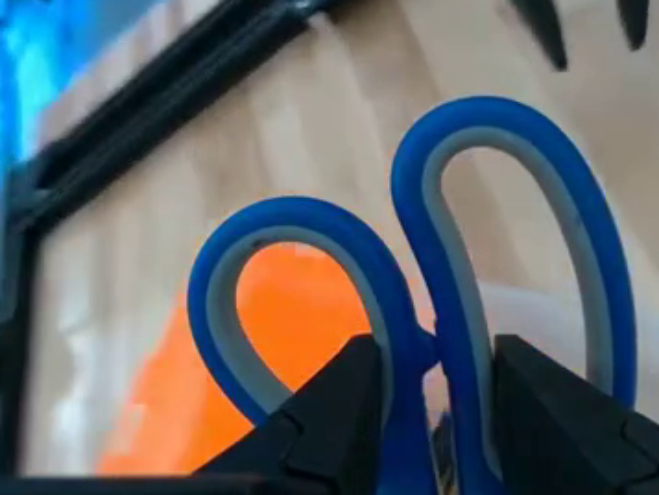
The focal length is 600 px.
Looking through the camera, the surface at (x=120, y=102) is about 48.6 cm away.
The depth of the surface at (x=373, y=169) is 31.9 cm.
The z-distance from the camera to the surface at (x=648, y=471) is 5.7 cm.
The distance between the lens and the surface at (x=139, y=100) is 47.1 cm.
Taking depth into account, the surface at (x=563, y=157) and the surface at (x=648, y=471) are 5.5 cm apart.
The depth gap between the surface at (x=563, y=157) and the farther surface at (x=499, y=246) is 15.8 cm.
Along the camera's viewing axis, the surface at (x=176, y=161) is 44.4 cm out.
